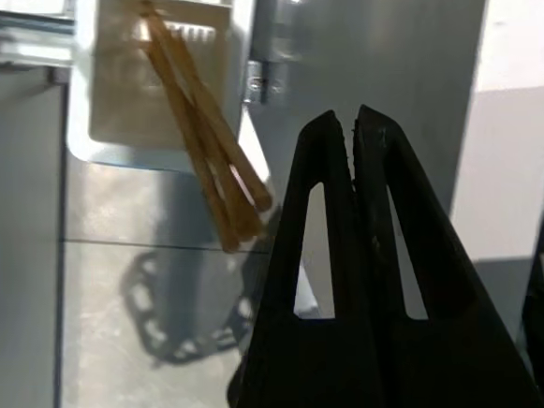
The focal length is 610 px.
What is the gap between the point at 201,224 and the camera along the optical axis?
0.940 meters

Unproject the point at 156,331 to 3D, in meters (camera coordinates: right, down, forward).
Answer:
(-0.185, 0.204, 0.998)

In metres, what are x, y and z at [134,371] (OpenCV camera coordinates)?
(-0.224, 0.272, 1.017)

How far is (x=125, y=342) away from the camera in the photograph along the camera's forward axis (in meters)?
0.997

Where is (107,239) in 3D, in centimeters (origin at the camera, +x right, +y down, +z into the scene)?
(-24.8, 5.1, 92.8)

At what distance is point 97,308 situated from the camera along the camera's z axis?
96.9 centimetres

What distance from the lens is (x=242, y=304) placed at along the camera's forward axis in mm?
998

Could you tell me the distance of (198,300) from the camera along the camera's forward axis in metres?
0.988

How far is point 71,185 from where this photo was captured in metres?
0.887

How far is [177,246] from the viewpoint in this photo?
0.949 meters

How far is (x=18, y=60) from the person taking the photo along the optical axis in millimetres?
678

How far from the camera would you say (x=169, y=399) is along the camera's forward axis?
3.436 ft
